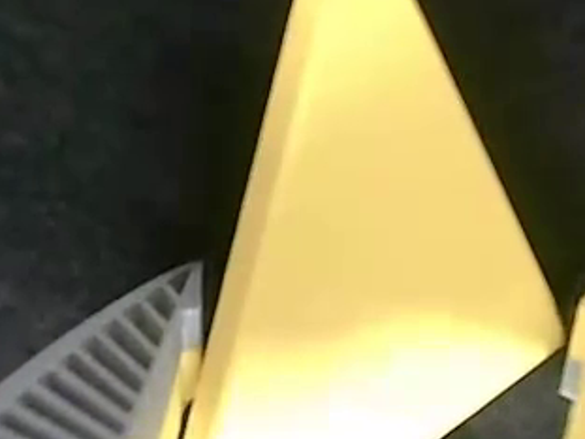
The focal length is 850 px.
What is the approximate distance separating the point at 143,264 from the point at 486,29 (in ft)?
0.18

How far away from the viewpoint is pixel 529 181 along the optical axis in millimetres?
113

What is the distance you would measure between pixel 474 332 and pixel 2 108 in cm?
6.8

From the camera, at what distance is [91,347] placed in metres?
0.10

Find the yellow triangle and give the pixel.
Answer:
[362,183]

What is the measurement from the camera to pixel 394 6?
0.09m

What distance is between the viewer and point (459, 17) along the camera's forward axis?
10.0 centimetres

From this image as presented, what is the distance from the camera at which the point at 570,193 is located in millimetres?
114

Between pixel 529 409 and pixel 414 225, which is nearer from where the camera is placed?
pixel 414 225

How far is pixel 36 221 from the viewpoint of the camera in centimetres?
11.0

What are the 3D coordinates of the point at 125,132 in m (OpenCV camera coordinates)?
(-0.021, -0.011, 0.105)

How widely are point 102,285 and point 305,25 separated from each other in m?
0.05

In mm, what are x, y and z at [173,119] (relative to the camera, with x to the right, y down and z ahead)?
(-15, -12, 105)

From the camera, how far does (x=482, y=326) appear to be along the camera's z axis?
0.386 feet

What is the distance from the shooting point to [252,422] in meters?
0.11

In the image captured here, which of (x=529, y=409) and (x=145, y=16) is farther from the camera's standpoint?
(x=529, y=409)

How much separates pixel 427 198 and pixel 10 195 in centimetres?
5.3
